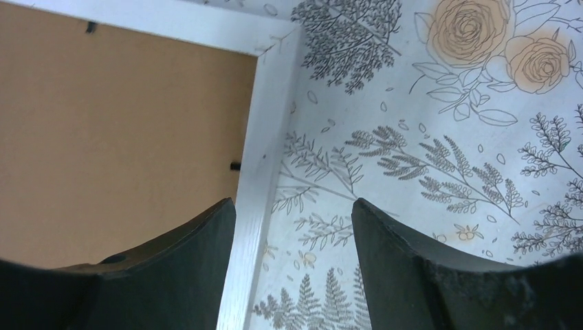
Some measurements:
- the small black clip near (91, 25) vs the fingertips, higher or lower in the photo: higher
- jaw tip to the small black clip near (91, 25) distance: 0.14 m
